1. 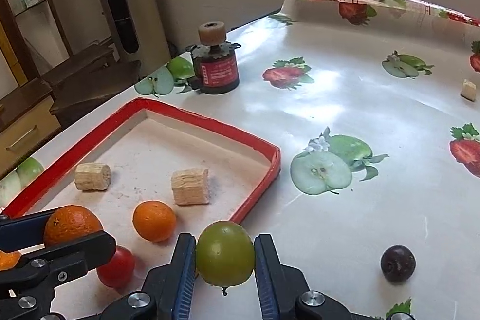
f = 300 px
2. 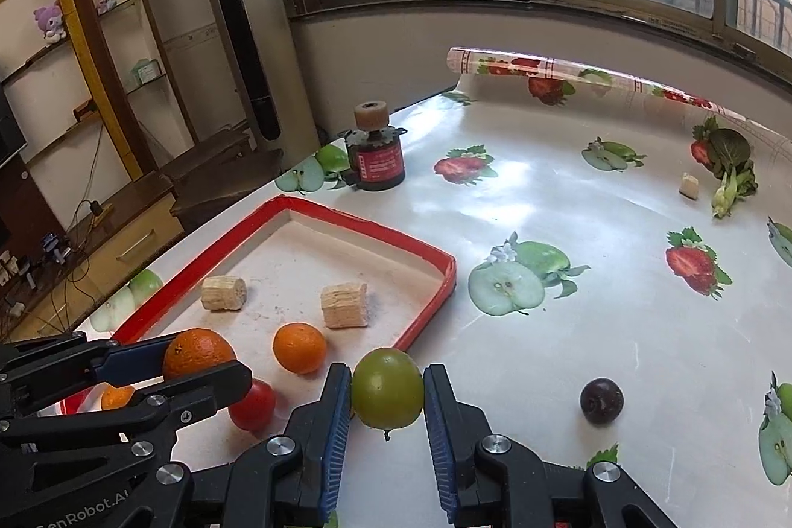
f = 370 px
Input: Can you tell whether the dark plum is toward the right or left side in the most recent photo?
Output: right
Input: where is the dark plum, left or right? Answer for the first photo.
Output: right
